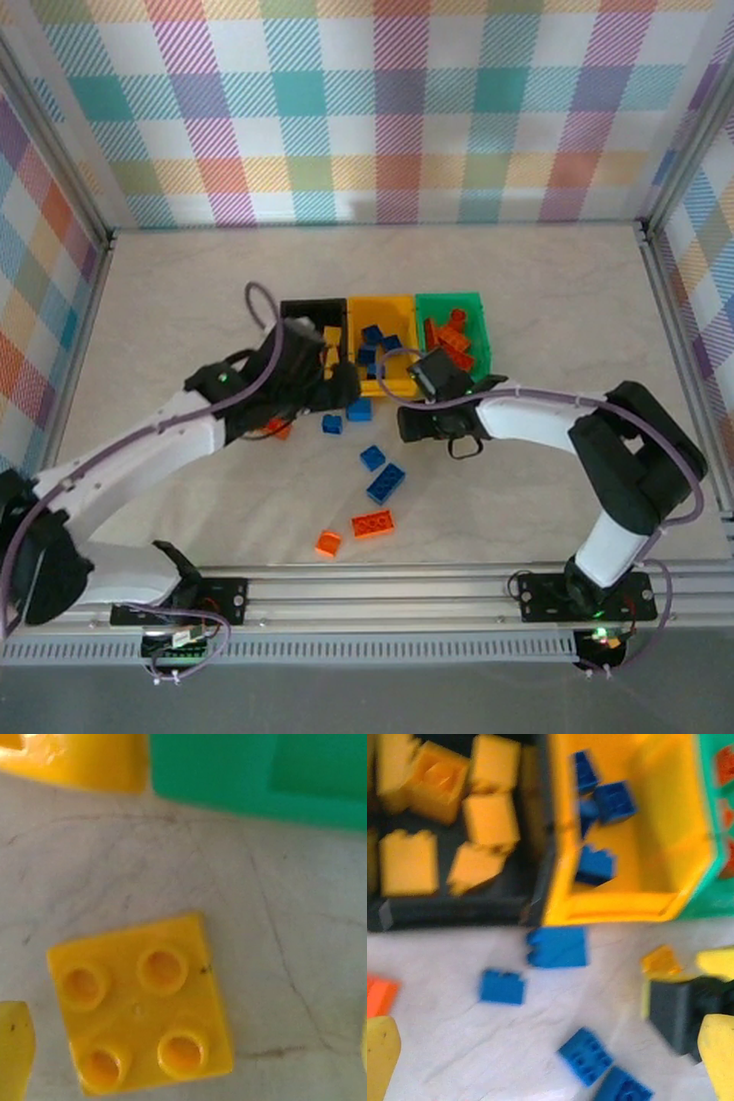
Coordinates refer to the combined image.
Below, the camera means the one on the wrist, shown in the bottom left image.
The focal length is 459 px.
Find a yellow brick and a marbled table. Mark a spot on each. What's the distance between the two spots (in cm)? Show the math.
Yellow brick: pixel (139, 1004), depth ≈ 8.8 cm
Marbled table: pixel (346, 908), depth ≈ 9.3 cm
Offset in the image plane ≈ 4.5 cm
Depth offset = 9.3 - 8.8 = 0.5 cm
Distance = √(offset in the image plane² + depth offset²) = √(4.5² + 0.5²) = 4.5 cm
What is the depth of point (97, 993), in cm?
8.8
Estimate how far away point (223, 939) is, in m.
0.096
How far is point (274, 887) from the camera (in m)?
0.095
